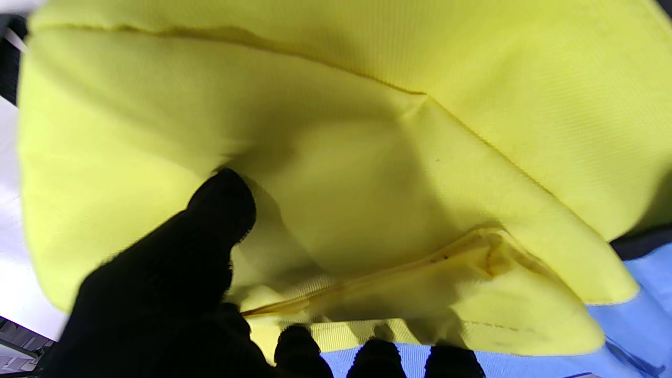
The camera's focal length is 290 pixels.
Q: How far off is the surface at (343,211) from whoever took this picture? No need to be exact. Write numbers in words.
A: Eleven centimetres
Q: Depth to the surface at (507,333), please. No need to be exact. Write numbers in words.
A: Eleven centimetres
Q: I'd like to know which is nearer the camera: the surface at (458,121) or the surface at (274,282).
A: The surface at (458,121)
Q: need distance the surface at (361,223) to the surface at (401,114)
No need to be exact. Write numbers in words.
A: Four centimetres
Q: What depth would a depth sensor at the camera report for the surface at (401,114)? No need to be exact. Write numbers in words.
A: Nine centimetres
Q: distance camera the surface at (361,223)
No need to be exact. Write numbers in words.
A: Eleven centimetres
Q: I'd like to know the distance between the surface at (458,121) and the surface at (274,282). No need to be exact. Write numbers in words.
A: Ten centimetres
